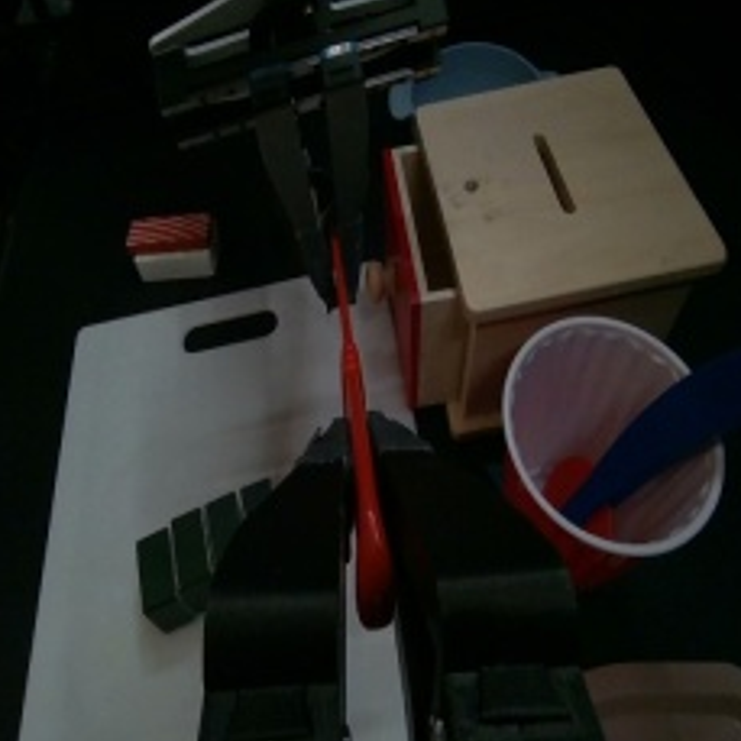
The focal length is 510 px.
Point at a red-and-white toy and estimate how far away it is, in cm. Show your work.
Pixel: (173, 247)
Opposite edges: (127, 247), (211, 247)
Size in the image = 211 - 127 = 84 px
Real size ~ 7.5 cm
Depth = focal length * real size / size in the image = 510 * 7.5 / 84 = 45.5 cm
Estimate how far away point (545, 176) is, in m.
0.324
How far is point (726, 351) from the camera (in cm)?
37.3
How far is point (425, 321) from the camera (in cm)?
30.8
